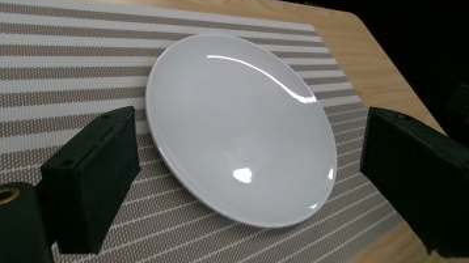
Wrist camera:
Looking at the plate, how wide is it? No need to be exact.
Approx. 8 in
Compare the placemat with the plate: which one is closer to the camera?
The placemat
